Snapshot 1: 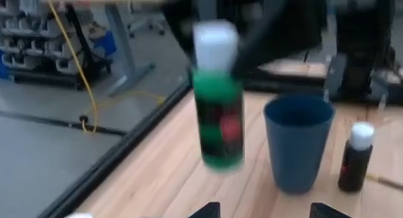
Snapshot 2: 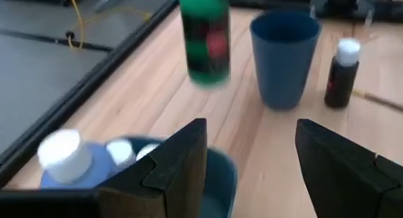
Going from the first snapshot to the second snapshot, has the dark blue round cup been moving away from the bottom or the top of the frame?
the bottom
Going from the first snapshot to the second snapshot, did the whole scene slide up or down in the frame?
up
